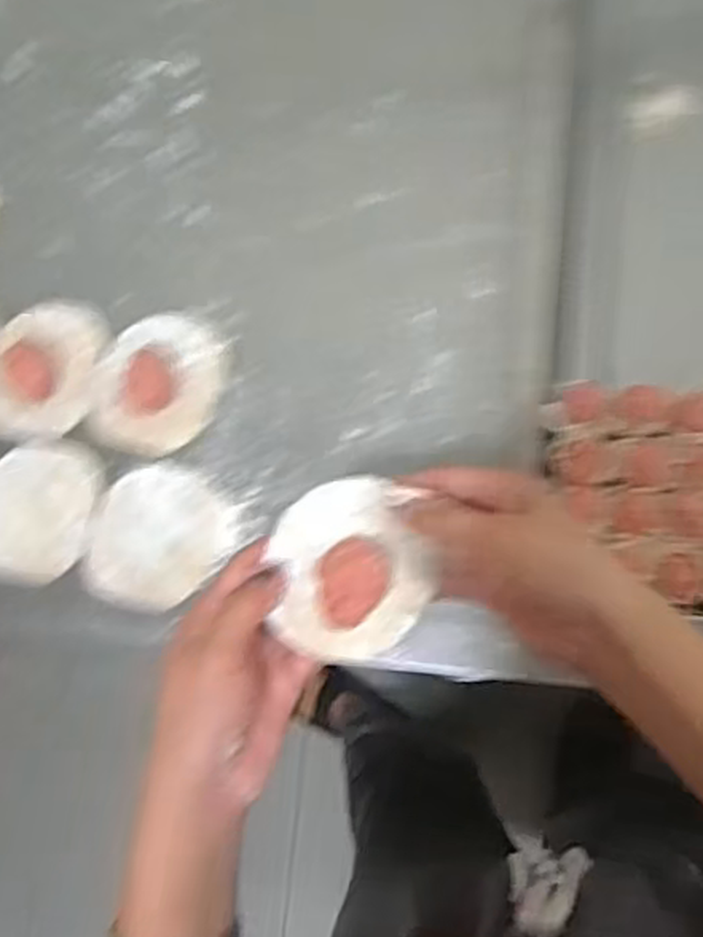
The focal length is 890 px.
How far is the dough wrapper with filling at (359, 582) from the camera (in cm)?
42.0
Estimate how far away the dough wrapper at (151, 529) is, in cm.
56.2
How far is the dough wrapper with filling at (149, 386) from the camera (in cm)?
56.3
